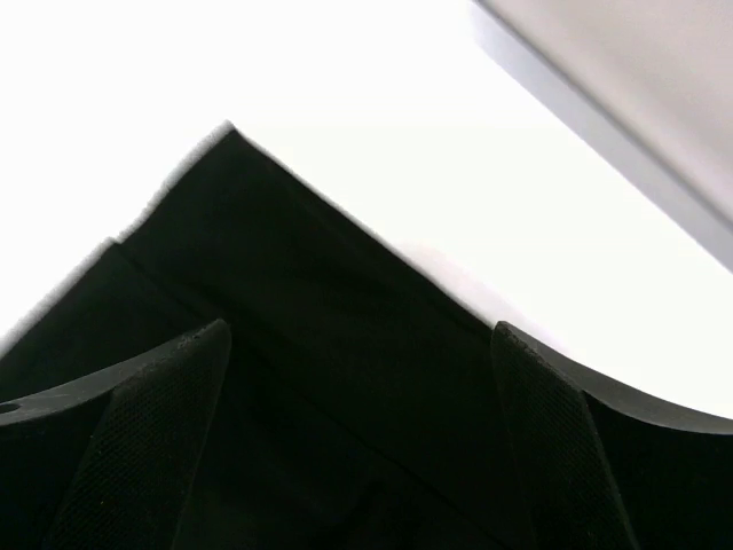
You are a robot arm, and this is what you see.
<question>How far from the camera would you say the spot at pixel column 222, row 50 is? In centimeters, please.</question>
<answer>I'd estimate 18.4 cm.</answer>
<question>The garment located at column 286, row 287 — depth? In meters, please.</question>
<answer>It's about 0.188 m away.</answer>
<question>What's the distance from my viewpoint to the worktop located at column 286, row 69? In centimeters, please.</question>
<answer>It's roughly 18.9 cm from the lens.</answer>
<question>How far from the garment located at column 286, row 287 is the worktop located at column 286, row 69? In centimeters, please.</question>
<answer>Around 9.2 cm.</answer>
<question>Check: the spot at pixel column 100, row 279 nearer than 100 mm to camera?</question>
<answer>Nope</answer>
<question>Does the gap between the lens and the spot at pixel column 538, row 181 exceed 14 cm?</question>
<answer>Yep</answer>
